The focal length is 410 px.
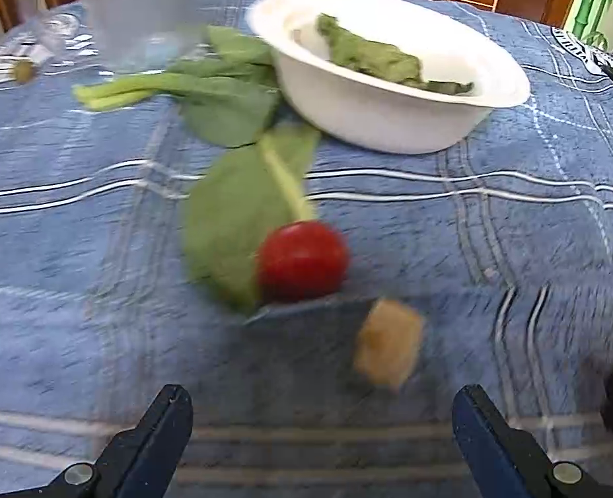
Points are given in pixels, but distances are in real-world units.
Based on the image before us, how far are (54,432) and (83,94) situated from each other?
0.22 meters

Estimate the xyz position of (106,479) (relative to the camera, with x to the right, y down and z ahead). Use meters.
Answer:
(-0.042, 0.046, 0.066)

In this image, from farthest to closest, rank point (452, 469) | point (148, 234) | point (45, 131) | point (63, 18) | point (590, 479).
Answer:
point (63, 18) > point (45, 131) > point (148, 234) > point (452, 469) > point (590, 479)

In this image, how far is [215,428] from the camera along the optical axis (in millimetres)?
126

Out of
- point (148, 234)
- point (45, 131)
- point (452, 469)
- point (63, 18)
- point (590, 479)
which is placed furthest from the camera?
point (63, 18)

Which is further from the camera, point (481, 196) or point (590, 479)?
point (481, 196)

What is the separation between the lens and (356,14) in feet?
0.75

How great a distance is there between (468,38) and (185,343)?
0.768 feet

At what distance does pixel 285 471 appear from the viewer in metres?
0.12

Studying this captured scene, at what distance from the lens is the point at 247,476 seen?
0.382 feet

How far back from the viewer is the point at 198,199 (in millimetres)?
183

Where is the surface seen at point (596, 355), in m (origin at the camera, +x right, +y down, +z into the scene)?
(0.128, 0.045, 0.141)

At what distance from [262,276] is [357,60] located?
13.8 centimetres

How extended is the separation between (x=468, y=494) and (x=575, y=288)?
0.09 m

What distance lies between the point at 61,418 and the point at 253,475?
0.08 metres

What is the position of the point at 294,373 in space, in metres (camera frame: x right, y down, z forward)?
(-0.004, 0.044, 0.138)

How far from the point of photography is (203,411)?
0.13 meters

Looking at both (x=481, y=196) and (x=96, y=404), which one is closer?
(x=96, y=404)

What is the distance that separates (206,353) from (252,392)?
0.075 feet

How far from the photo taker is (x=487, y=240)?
176 mm

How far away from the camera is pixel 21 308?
12.8 cm

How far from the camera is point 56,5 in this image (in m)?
0.81

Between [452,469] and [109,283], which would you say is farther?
[109,283]
